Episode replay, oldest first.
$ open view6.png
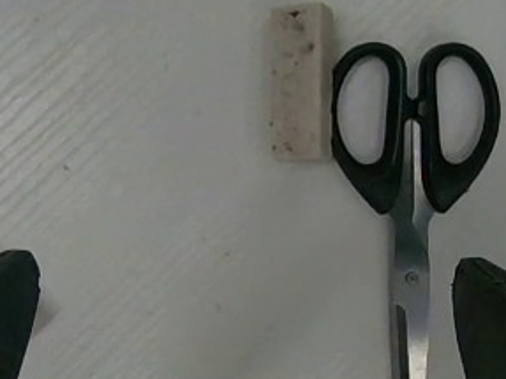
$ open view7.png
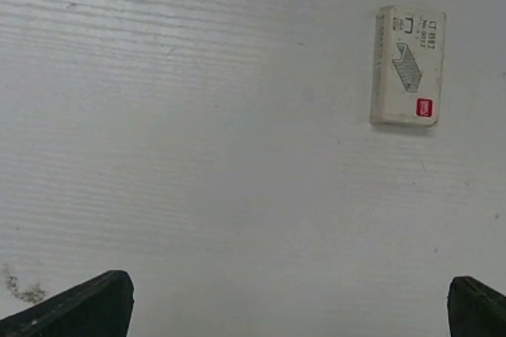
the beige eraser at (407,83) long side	2 inches
